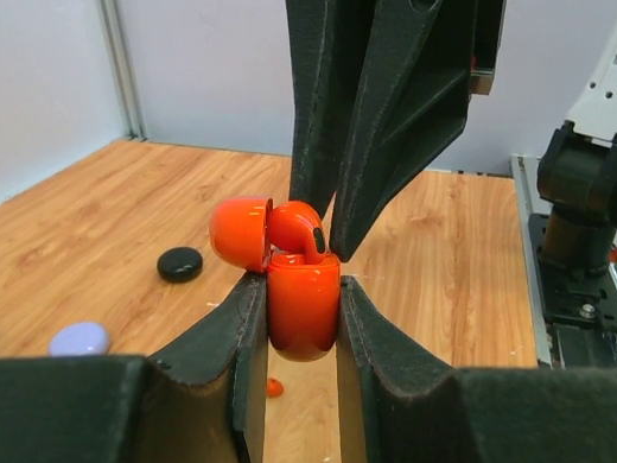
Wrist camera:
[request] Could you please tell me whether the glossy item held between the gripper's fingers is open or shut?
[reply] It is open, with its lid tipped back.
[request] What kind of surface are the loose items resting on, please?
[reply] A light wood-grain tabletop
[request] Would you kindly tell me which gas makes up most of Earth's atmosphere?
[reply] Nitrogen
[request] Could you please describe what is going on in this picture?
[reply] A gripper with dark fingers is holding a small, glossy orange-red case, while another pair of black gripper fingers reaches down to it from above. Behind them are a round black item and a rounded lilac item, with plain pale walls further back. Part of some mechanical equipment can be seen on the right.
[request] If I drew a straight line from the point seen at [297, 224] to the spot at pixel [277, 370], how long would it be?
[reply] 11.5 in
